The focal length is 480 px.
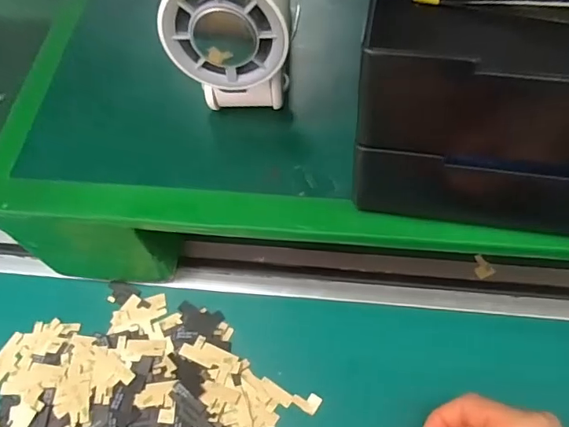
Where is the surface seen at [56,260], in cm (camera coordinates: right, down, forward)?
(-16.1, 3.5, 35.1)

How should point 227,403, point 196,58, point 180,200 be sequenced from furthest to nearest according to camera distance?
point 227,403, point 180,200, point 196,58

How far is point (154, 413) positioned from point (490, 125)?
30.3cm

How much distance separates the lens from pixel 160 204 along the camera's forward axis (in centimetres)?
29.0

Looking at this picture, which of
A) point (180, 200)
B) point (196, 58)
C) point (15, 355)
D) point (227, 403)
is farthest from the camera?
point (15, 355)

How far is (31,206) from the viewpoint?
0.947ft

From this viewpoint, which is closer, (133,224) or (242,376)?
(133,224)

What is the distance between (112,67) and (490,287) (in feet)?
1.015

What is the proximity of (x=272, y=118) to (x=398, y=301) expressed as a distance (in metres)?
0.164

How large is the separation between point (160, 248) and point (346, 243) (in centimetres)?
13.4

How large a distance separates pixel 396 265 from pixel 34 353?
0.902 ft

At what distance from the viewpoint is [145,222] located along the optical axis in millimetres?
289

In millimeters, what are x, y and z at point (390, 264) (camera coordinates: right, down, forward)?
(83, 40, 366)

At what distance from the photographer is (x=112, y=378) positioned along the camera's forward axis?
1.088ft

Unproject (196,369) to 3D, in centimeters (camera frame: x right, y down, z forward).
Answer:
(-6.0, 10.9, 33.2)

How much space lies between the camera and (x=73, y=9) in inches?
14.14

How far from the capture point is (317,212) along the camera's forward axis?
27.0cm

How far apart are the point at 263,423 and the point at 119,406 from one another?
98 mm

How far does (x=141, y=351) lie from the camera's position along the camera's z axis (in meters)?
0.342

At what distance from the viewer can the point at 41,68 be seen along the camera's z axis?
334 millimetres

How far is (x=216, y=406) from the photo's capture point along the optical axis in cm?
31.7

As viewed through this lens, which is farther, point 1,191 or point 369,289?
point 369,289
